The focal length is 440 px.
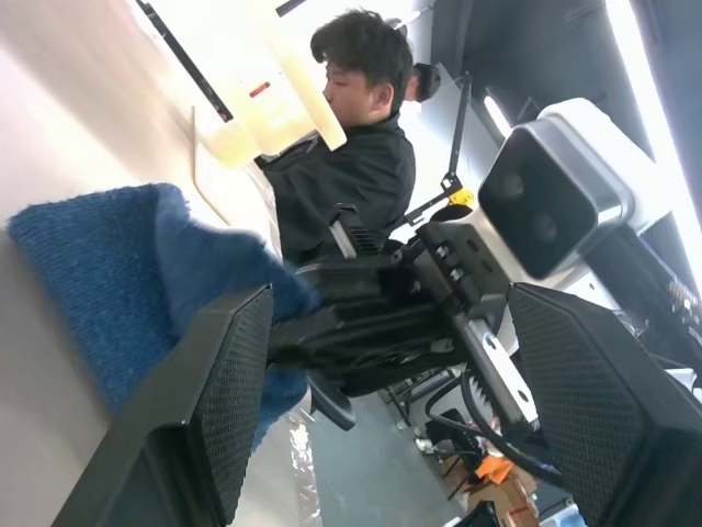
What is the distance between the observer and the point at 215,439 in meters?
0.065

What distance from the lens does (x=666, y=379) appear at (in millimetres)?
62

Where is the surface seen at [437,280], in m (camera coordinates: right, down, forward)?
(0.031, 0.006, 0.157)

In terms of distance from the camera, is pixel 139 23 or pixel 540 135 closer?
pixel 540 135

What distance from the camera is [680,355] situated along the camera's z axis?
117 millimetres

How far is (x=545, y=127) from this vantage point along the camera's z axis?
13.0 cm

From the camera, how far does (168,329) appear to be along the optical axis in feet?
0.425

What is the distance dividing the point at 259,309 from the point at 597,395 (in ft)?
0.215

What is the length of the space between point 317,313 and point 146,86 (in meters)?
0.263

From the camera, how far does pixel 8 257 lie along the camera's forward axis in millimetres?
110

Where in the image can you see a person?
(346, 165)

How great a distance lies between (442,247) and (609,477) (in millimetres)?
103

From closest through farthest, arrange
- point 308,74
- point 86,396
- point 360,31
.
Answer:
point 86,396
point 308,74
point 360,31

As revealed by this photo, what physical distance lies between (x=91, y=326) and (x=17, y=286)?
2.0cm

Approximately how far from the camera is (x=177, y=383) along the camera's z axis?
0.063m

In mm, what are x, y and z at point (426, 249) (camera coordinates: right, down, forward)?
(28, -6, 161)

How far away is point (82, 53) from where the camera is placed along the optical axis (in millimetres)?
231

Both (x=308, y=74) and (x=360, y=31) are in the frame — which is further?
(x=360, y=31)
